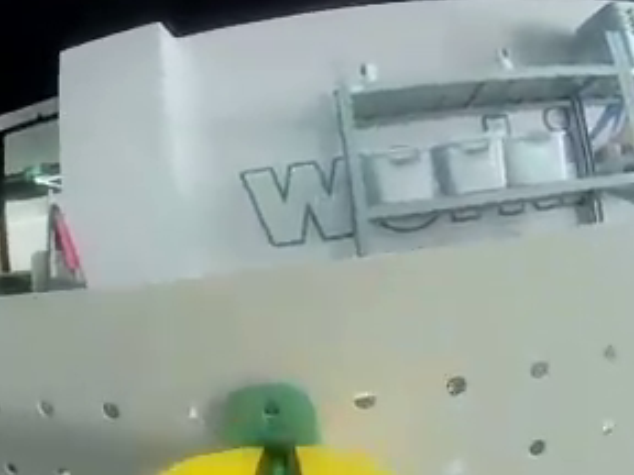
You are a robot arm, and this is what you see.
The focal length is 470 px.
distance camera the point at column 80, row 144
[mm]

2480

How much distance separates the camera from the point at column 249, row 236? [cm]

264.7

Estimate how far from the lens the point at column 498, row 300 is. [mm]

118

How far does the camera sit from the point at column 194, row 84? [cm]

269.9

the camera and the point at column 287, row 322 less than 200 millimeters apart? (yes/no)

yes

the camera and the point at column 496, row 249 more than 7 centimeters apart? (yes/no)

yes

